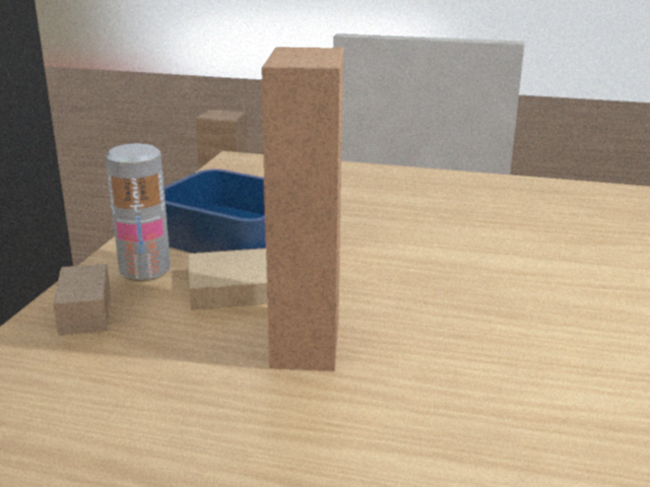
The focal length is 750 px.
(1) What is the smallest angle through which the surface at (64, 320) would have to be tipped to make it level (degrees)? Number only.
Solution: 90
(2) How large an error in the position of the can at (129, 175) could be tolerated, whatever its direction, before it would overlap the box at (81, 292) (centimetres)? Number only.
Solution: 2.8
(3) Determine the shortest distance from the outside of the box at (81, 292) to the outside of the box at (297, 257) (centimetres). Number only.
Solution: 15.5
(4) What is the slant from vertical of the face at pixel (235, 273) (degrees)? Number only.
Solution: 90
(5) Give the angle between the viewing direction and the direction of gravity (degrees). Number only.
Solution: 66
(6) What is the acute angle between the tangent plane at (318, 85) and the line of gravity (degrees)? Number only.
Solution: 0
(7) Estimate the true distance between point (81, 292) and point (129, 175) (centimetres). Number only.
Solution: 12.3
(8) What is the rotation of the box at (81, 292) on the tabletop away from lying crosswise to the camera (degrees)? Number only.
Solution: 77
